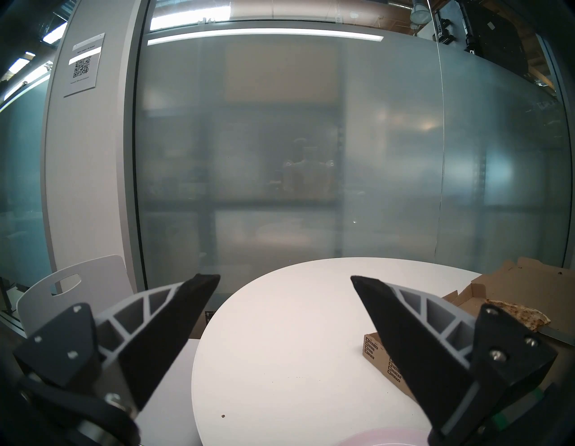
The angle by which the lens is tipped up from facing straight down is 80 degrees.
